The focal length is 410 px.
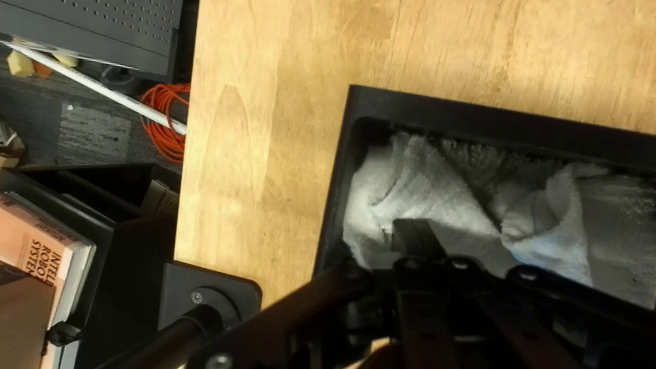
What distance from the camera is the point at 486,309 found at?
96 mm

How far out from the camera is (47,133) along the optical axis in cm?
149.4

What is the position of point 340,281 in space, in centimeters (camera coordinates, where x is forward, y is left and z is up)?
(11.5, -0.4, -2.8)

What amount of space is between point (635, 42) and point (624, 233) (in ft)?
0.458

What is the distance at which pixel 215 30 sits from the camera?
0.305 m

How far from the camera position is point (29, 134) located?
1.518 m

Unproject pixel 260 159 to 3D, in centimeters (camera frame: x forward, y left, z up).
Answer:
(30.2, 5.0, 1.8)

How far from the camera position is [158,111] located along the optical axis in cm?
129.4

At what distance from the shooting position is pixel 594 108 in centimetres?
23.8

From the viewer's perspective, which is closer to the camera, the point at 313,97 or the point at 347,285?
the point at 347,285

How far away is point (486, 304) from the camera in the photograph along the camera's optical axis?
0.320 ft

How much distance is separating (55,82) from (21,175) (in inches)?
27.76

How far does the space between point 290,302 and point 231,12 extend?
25.6 cm

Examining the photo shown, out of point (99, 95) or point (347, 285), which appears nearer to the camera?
point (347, 285)

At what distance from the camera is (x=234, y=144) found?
307 mm

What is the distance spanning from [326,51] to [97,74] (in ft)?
4.439

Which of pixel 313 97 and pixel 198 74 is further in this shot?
pixel 198 74
